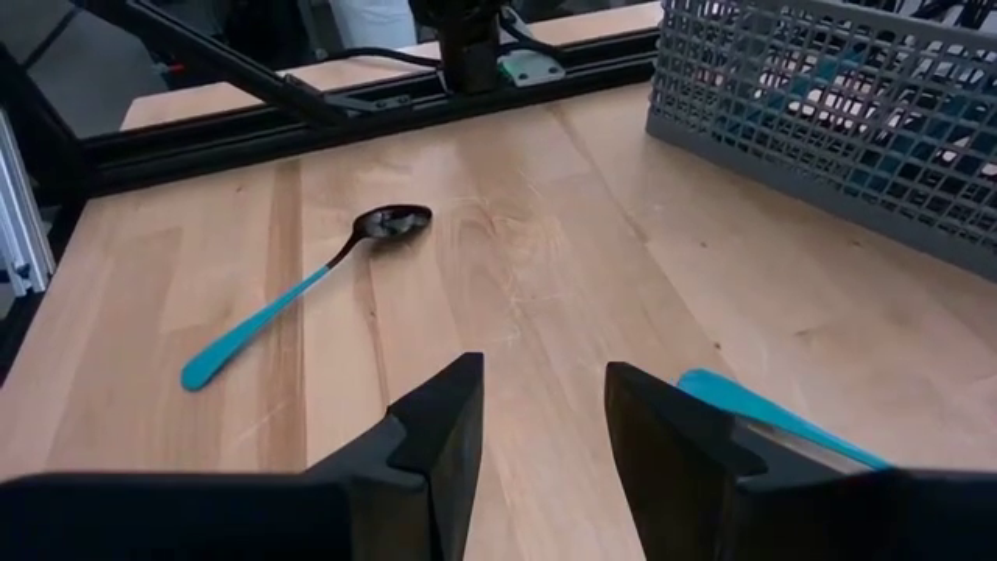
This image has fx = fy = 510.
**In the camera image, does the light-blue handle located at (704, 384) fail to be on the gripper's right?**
no

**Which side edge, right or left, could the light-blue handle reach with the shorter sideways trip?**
right

